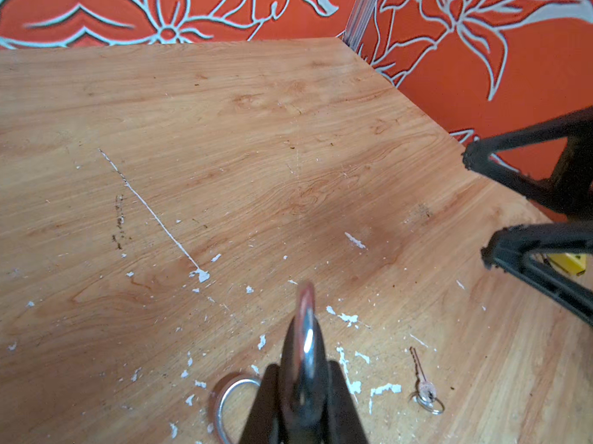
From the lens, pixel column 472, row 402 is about 27.2 cm away.
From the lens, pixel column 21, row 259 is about 22.9 cm away.
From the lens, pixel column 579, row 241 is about 11.6 cm away.
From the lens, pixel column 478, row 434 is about 25.8 cm away.
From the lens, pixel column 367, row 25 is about 70.7 cm away.
